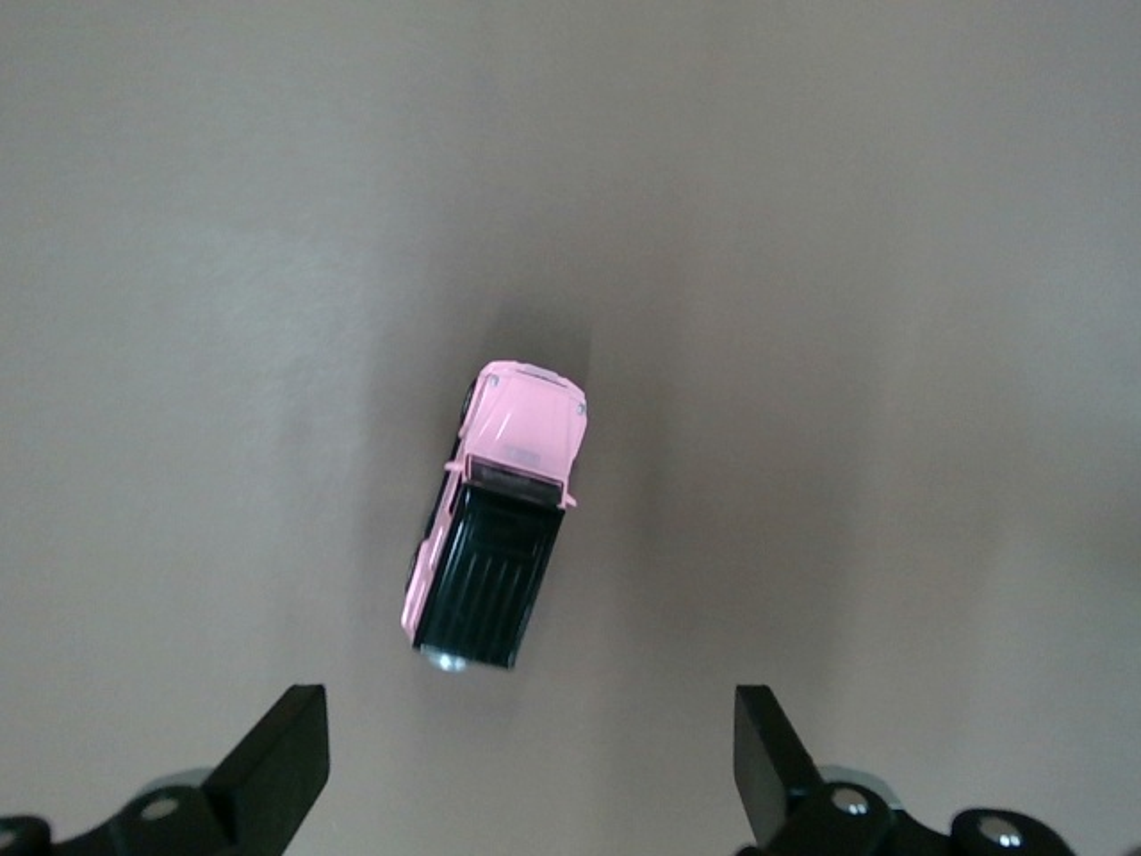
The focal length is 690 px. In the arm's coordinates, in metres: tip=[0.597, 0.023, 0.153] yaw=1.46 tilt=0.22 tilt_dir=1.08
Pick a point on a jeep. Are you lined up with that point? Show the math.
Jeep: at (496, 543)
Where the gripper would land: (491, 547)
Offset right in the image ≈ 0.002 m
Offset up in the image ≈ 0.001 m
Image right, in the arm's axes = (cos(yaw), sin(yaw)) = (cos(1.46), sin(1.46)) = (0.111, 0.994)
Image up, in the arm's axes = (-sin(yaw), cos(yaw)) = (-0.994, 0.111)
Move = offset right · image right + offset up · image up = 0.002 · (0.111, 0.994) + 0.001 · (-0.994, 0.111) = (-0.001, 0.002) m
Goal = tip + move = (0.597, 0.023) + (-0.001, 0.002) = (0.596, 0.025) m
Length of the move = √((-0.001)² + 0.002²) = 0.002 m
Lined up (within 0.02 m)? 0.002 < 0.02, so yes
